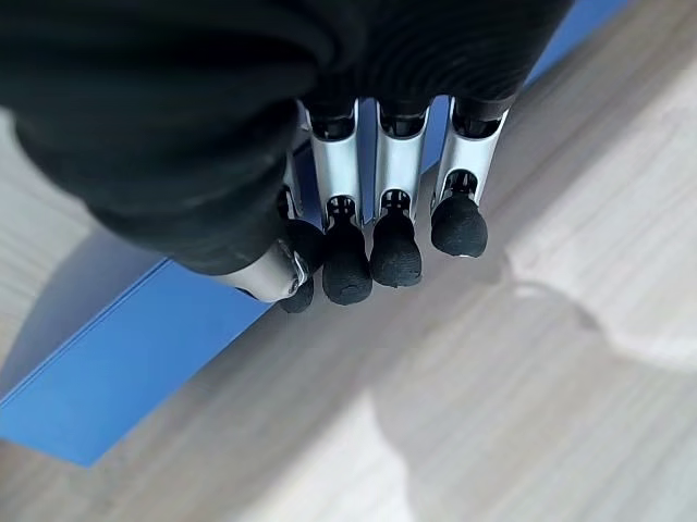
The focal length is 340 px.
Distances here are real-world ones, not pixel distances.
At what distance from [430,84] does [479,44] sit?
0.013 m

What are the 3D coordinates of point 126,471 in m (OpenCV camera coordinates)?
(-0.135, 0.127, 0.224)

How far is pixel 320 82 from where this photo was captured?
69 mm

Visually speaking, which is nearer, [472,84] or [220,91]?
[220,91]

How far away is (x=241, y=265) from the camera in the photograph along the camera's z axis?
0.252 feet

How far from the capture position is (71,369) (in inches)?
5.30

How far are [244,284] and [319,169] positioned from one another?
52mm

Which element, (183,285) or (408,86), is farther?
(183,285)

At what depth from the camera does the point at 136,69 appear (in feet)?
0.120

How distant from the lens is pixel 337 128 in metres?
0.106

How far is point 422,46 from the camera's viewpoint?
0.200 feet

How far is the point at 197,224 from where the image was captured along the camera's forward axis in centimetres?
5.6

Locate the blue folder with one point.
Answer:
(131, 369)

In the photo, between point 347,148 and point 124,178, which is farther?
point 347,148

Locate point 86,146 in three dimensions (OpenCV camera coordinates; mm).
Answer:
(-30, -16, 42)

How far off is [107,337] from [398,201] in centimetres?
12.3

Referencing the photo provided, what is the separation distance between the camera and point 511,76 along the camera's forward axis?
0.071m

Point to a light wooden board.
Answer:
(490,380)
